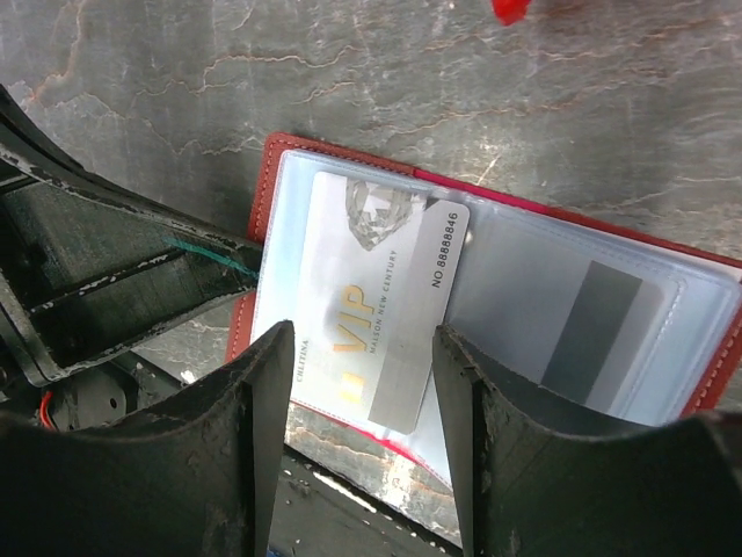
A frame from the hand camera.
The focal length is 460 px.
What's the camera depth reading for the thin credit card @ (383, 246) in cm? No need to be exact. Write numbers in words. fifteen centimetres
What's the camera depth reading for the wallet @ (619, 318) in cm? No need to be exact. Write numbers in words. thirteen centimetres
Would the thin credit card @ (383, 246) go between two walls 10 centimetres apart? yes
